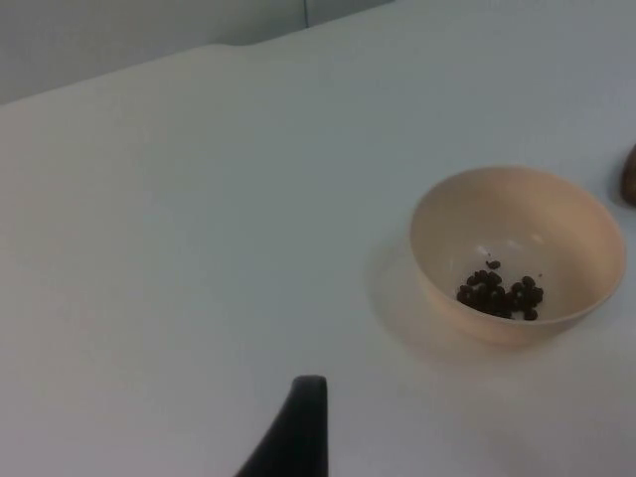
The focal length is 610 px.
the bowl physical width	14.5 centimeters
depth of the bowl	48.8 centimeters
